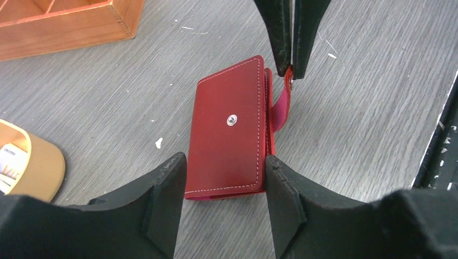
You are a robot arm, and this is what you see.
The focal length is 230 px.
The red card holder at (231, 142) is where the oval tan dish at (32, 160) has to end up. Which way does it move, left or right? Return JSON.
=> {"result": "right"}
Can you tell me whether moving the gripper 2.9 cm forward would leave its fingertips short of the oval tan dish at (32, 160)? Return JSON.
=> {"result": false}
